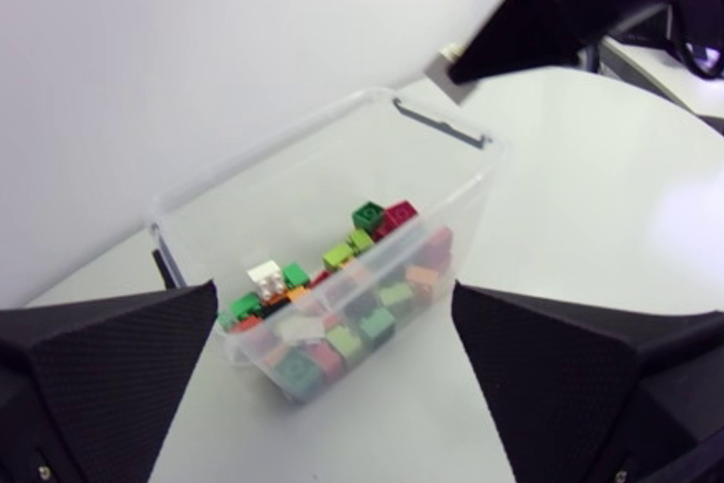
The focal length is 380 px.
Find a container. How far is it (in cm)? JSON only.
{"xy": [384, 151], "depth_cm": 43.9}
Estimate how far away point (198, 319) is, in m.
0.091
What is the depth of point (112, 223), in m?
0.532
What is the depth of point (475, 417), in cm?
28.3
